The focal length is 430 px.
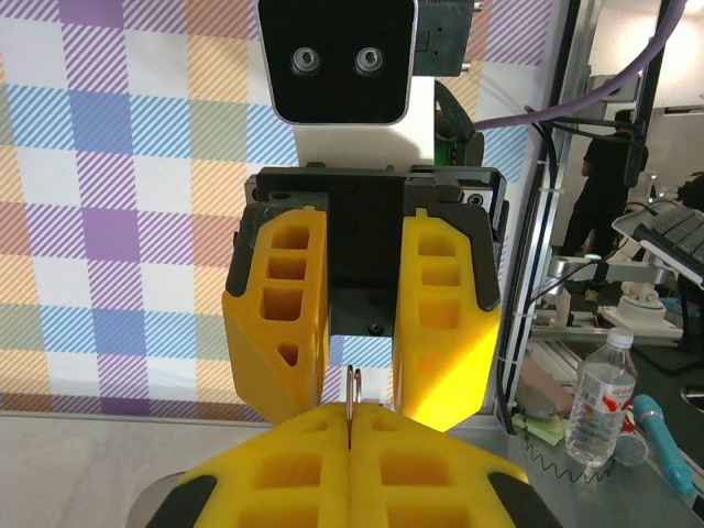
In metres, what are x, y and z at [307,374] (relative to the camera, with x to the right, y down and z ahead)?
(-0.009, 0.025, 0.099)

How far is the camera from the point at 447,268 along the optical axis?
11.9cm

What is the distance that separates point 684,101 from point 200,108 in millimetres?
4548

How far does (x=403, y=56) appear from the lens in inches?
4.99

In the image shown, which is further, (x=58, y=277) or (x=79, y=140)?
(x=58, y=277)

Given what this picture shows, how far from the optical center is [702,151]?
148.45 inches

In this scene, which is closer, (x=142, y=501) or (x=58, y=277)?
(x=142, y=501)

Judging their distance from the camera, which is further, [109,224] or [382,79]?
[109,224]

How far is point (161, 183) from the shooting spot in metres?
0.68

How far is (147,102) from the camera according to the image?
2.108 feet

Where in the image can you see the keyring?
(352, 388)

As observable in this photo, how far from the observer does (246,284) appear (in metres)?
0.12

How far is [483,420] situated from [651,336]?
2.299 ft

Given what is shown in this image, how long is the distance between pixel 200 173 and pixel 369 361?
1.425 ft

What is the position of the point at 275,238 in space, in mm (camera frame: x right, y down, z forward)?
(-21, -8, 129)

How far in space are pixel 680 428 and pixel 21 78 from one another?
2.86 meters

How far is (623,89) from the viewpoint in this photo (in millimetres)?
615

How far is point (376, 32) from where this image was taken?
0.12 meters
